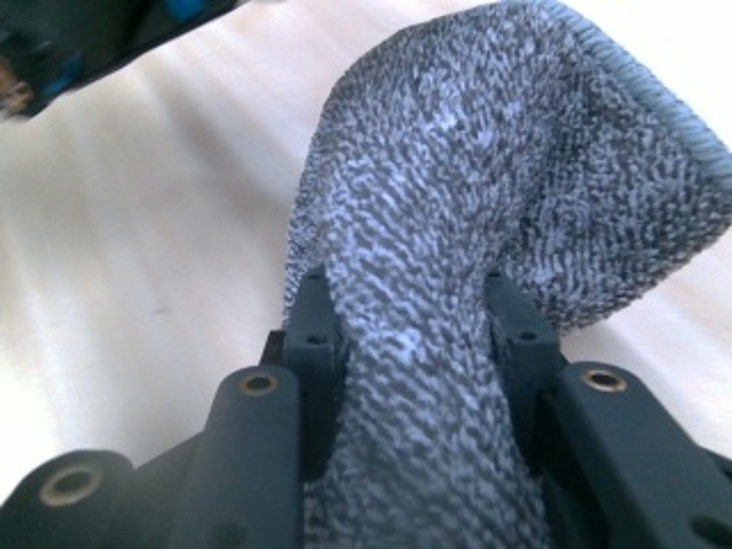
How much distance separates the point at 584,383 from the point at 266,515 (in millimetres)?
46

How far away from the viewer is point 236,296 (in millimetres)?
170

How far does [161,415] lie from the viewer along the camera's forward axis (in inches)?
5.99

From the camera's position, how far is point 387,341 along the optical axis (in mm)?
76

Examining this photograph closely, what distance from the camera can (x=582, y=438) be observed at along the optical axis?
6.1 centimetres

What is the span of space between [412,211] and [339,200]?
1.4 centimetres

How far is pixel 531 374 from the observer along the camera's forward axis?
0.244 feet

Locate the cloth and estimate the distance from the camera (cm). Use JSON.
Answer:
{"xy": [467, 229], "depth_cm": 8.8}

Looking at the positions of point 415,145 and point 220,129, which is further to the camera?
point 220,129

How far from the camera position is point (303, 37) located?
9.13 inches

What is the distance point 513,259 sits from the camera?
0.108 m

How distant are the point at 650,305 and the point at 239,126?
0.167 metres

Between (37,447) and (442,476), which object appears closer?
(442,476)

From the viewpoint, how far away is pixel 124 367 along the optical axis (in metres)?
0.161

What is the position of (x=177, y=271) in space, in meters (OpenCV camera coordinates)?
(-0.068, -0.001, 0.177)

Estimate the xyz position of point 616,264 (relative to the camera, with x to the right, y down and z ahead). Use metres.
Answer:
(0.050, -0.002, 0.099)

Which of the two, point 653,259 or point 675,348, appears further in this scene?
point 675,348
